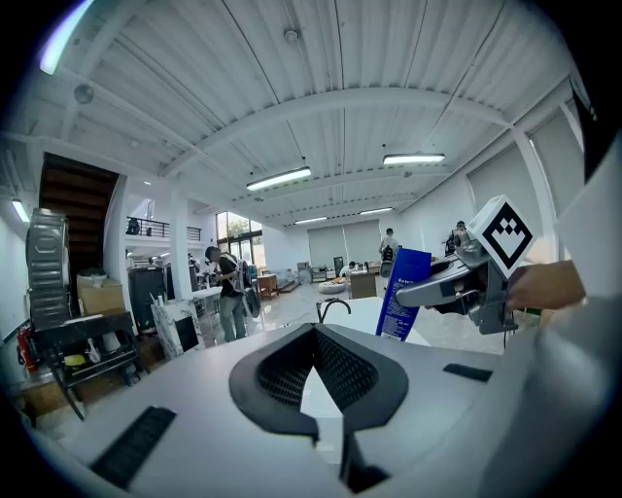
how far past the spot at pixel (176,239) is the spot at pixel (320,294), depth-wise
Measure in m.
The offset in depth of the spot at pixel (320,294) relative to the spot at pixel (176,239) is 2.48 metres.
